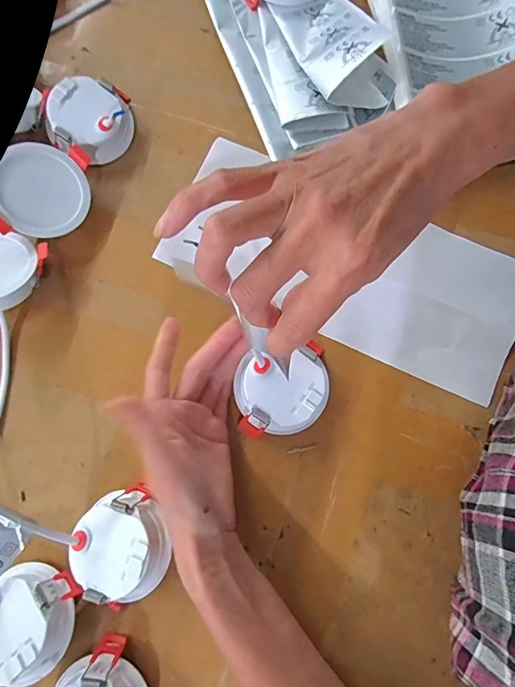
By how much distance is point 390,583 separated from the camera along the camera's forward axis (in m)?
0.30

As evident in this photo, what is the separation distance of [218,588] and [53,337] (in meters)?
0.23

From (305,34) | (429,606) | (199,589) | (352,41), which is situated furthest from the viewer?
(305,34)

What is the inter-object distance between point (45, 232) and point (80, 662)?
316 mm

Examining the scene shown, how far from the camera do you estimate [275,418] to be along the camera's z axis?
301mm

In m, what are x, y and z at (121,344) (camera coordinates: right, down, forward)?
(-0.112, 0.001, 0.343)

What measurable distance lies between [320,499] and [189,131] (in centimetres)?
33.7

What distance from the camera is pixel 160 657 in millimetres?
298

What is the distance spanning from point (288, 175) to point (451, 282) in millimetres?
215

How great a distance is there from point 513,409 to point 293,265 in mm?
179

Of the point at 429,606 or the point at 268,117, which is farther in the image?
the point at 268,117

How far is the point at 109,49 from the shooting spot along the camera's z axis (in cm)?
39.8

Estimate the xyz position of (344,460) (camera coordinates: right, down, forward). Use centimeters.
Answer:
(6.6, 8.9, 31.8)

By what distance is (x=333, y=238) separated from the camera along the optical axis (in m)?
0.17

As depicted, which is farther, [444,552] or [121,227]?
[121,227]

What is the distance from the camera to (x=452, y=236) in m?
0.36

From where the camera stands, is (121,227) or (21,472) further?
(121,227)

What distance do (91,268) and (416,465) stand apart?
306mm

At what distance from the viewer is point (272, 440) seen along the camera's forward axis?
0.32m

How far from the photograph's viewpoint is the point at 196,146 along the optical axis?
37.8 cm

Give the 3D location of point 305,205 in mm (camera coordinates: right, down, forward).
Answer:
(20, -58, 176)

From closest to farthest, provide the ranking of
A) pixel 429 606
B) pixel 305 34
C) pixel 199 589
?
1. pixel 199 589
2. pixel 429 606
3. pixel 305 34

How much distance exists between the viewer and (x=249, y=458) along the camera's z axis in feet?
1.06
